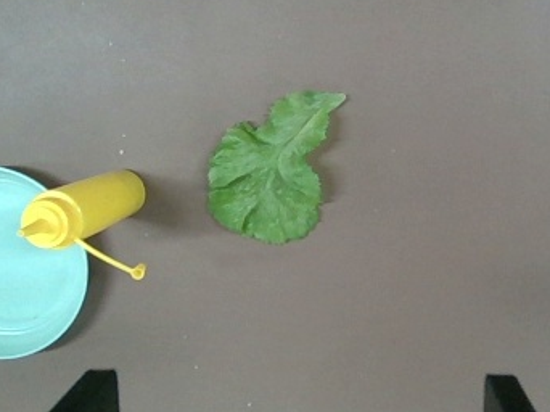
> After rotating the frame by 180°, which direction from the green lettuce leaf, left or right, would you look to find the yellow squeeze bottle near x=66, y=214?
right
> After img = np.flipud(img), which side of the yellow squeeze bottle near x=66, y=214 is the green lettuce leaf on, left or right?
right
